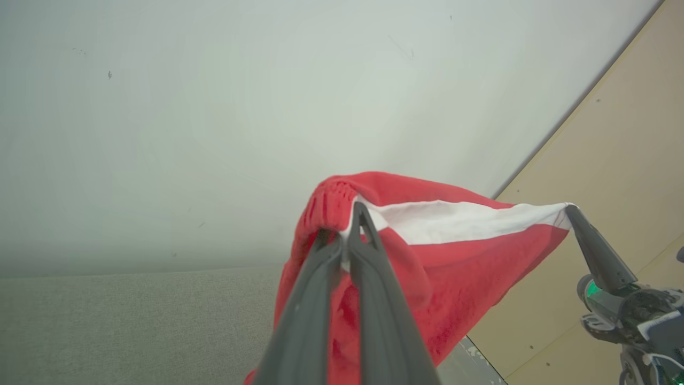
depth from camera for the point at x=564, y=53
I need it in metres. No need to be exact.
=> 0.83
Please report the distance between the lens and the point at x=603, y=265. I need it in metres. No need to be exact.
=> 0.22
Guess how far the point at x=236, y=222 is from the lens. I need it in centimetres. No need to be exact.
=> 58
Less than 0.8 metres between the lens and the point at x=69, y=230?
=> yes
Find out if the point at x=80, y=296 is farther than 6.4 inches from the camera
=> yes
